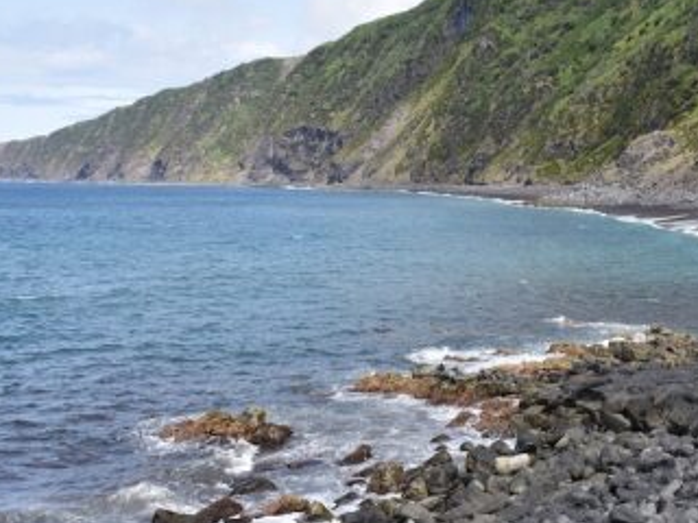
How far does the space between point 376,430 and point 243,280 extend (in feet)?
126

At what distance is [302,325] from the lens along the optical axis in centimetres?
4708

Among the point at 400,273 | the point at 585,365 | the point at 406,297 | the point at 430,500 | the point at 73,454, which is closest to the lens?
the point at 430,500

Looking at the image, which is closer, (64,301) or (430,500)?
(430,500)

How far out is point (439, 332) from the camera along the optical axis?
4367cm

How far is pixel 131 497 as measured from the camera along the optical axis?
23.8 meters

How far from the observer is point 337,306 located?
173ft

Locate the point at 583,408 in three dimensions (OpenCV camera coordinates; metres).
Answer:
(6.00, 3.77, 26.57)

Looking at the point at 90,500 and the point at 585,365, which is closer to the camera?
the point at 90,500

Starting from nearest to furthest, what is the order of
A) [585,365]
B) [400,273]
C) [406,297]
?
[585,365], [406,297], [400,273]

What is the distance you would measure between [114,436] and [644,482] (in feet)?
51.5

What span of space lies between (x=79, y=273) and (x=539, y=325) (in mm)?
40654

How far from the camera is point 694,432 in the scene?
22.9 metres

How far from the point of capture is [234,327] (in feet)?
156

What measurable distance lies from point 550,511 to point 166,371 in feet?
73.7

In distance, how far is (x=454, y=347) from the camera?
40036 millimetres

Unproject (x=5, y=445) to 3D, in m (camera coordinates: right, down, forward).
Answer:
(-8.89, 4.78, 28.90)

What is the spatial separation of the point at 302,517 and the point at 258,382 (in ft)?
47.2

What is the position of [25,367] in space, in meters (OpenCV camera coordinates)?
(-11.65, 3.79, 39.92)

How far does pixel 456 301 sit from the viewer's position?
52313 millimetres

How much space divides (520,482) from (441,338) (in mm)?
20897

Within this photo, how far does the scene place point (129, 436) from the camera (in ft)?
96.2

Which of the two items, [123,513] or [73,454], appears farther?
[73,454]
